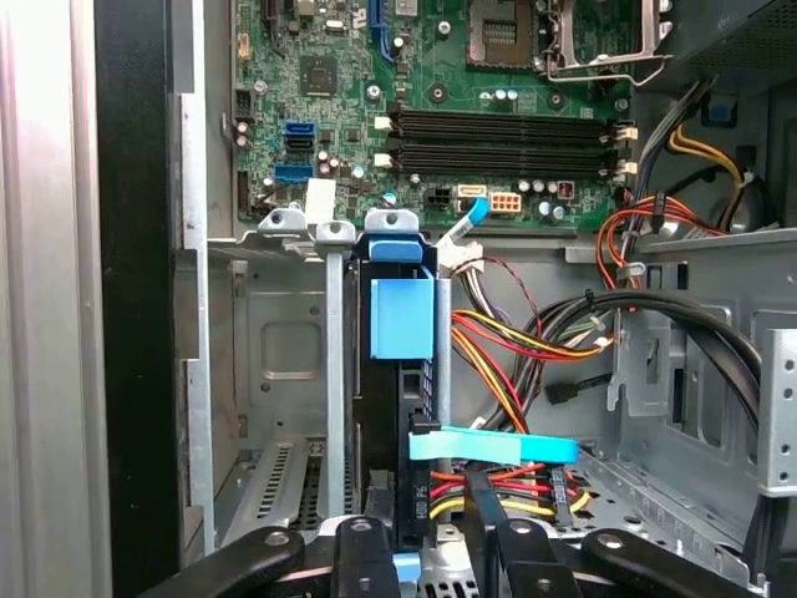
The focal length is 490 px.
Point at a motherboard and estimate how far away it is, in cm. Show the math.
Position in the image: (421, 105)
Edges: (233, 116), (627, 116)
Size in pixels = 627 - 233 = 394 px
Actual size ≈ 24.1 cm
Distance from the camera = focal length * actual size / size in pixels = 490 * 24.1 / 394 = 30.0 cm
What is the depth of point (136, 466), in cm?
13.7
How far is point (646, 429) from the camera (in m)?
0.30
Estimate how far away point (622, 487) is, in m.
0.27
